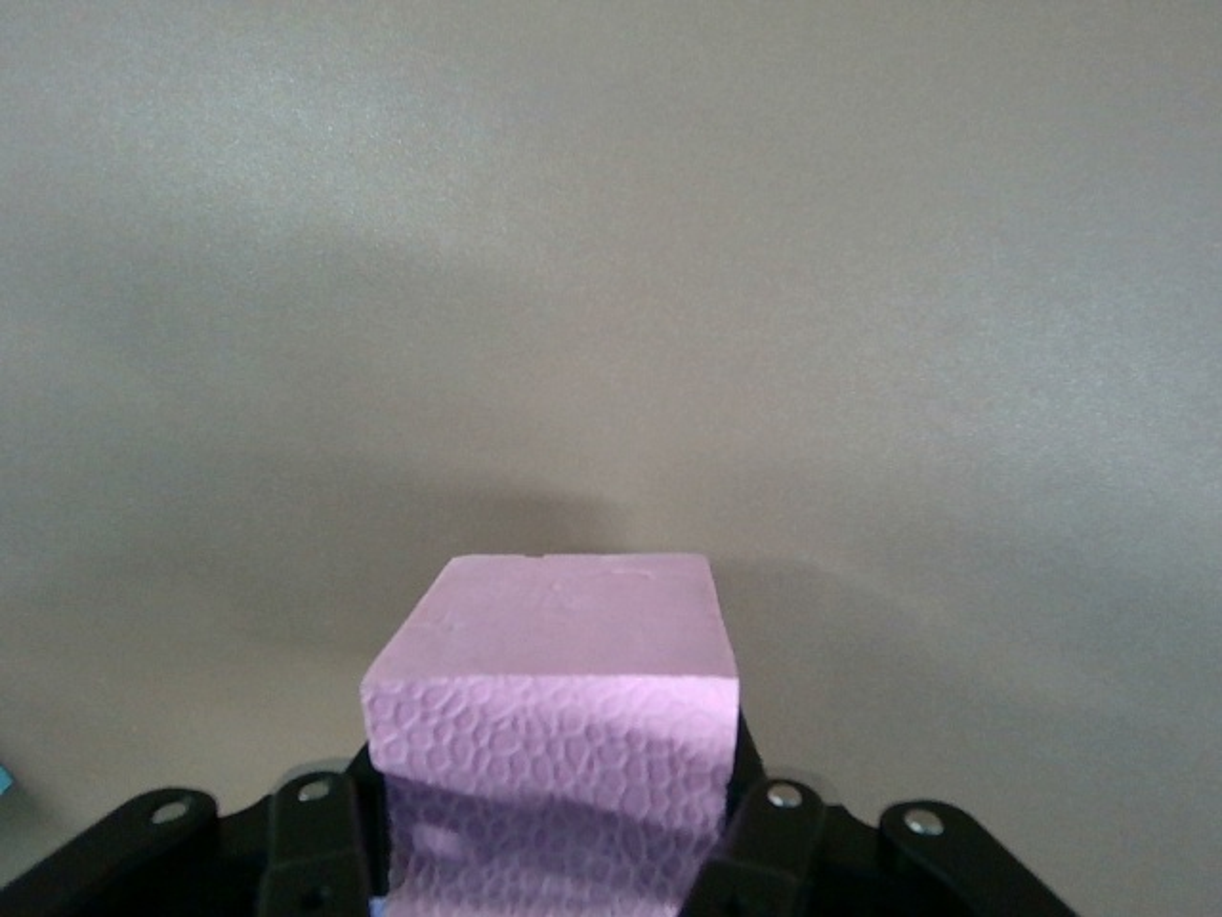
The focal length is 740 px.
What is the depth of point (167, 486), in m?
0.24
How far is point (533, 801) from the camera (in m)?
0.12
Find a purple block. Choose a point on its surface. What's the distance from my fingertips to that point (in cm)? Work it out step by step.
Where the fingertips would meet: pixel (570, 746), depth ≈ 16.4 cm
Purple block: pixel (548, 702), depth ≈ 11.4 cm
Forward = object depth - fingertip depth = 11.4 - 16.4 = -5.0 cm
Right of the fingertips ≈ 0.0 cm
Down from the fingertips ≈ -2.6 cm
Total distance = √(forward² + right² + down²) = √((-5.0)² + 0.0² + (-2.6)²) = 5.6 cm
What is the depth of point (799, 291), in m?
0.21
